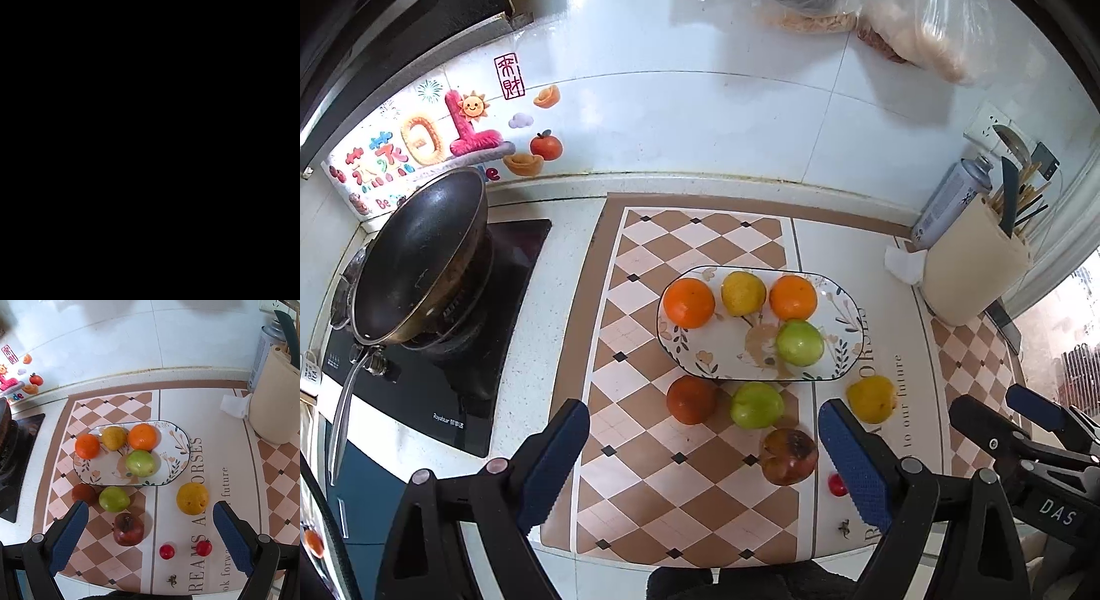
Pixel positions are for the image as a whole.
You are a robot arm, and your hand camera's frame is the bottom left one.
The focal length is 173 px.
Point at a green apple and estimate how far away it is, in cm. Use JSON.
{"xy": [141, 462], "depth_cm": 33.6}
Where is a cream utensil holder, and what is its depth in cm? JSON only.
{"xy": [287, 405], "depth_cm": 25.3}
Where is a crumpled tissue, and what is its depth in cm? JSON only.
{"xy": [233, 403], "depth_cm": 41.5}
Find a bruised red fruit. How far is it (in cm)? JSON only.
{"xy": [128, 529], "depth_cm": 28.1}
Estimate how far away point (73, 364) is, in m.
0.446
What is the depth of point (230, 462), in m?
0.362
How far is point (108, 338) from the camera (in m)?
0.375
